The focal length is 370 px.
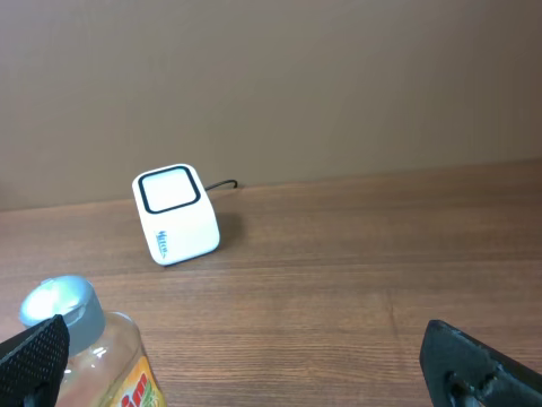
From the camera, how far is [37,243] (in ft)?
1.788

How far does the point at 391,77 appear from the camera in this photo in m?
0.542

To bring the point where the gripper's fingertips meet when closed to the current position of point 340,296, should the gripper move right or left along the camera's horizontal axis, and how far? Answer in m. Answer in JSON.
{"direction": "right", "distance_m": 0.075}

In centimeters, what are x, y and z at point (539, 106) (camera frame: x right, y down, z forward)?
(38.6, -14.0, 55.3)

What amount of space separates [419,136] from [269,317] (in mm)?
387

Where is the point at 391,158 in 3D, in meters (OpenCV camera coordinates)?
(0.191, -0.071, 0.600)

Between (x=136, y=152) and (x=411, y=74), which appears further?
(x=136, y=152)

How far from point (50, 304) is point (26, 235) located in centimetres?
52.5

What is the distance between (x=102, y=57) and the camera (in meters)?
0.543

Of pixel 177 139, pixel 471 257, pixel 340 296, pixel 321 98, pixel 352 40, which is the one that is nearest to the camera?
pixel 340 296

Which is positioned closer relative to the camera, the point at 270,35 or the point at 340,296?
the point at 340,296

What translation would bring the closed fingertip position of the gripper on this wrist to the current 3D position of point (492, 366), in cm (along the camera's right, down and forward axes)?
(4.9, -0.4, -2.2)

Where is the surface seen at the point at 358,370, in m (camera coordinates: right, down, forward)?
(0.068, 0.131, 0.293)

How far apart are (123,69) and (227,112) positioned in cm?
17.3

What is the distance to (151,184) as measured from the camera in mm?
485

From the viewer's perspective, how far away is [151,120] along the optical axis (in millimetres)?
587

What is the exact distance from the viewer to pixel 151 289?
41.3 cm

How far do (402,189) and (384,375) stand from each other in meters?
0.330

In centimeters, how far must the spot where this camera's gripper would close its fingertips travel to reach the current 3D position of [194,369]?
24.7

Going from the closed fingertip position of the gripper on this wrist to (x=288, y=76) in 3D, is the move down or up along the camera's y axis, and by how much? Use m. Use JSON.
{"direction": "up", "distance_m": 0.223}

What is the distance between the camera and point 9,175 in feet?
2.121

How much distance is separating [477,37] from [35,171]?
0.740 metres

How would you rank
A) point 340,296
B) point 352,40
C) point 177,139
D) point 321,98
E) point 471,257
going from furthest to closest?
point 177,139
point 321,98
point 352,40
point 471,257
point 340,296

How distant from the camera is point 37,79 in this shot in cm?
56.2

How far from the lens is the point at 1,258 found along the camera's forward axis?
51.9cm

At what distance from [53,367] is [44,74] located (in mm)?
618

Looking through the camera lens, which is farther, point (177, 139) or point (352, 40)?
point (177, 139)
